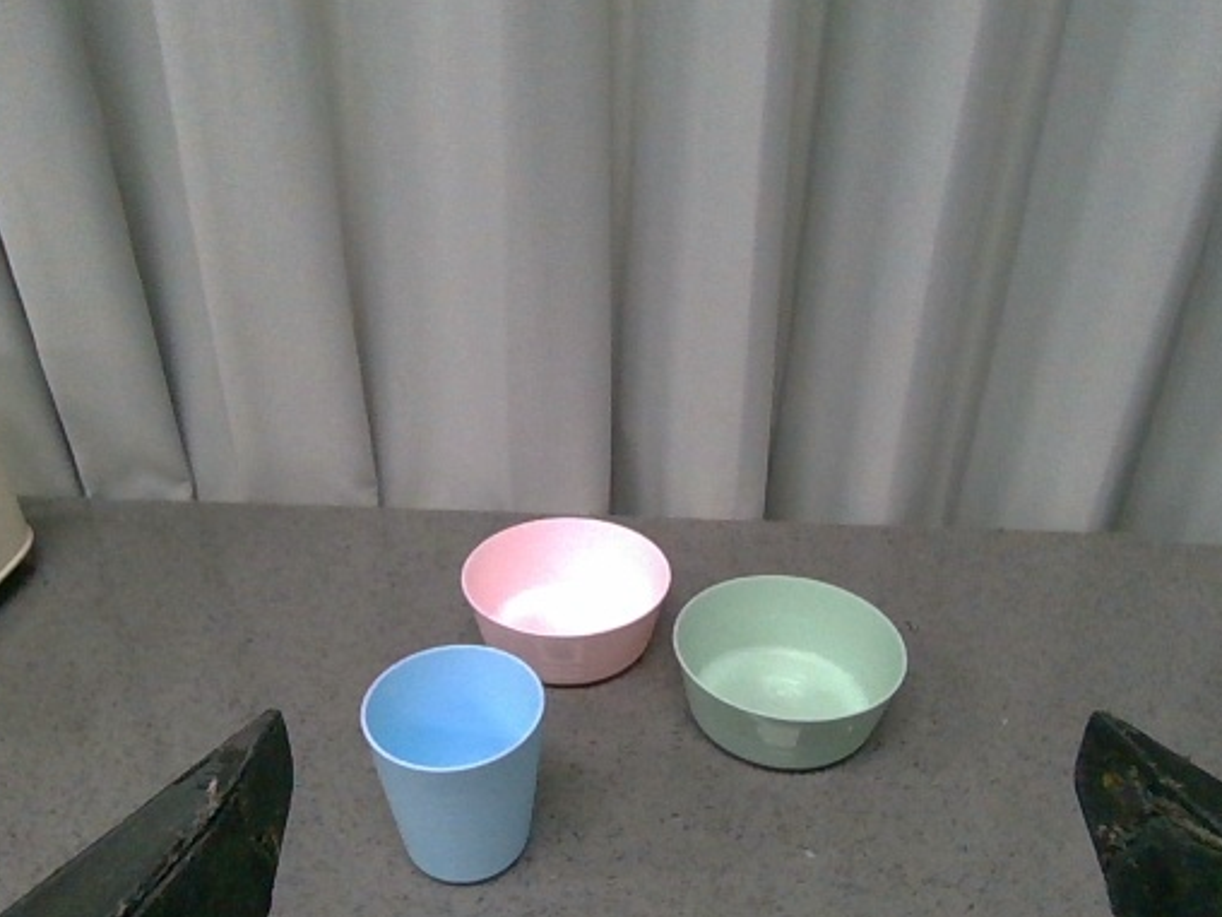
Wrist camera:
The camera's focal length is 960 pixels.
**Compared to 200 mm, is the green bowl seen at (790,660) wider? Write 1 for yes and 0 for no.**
0

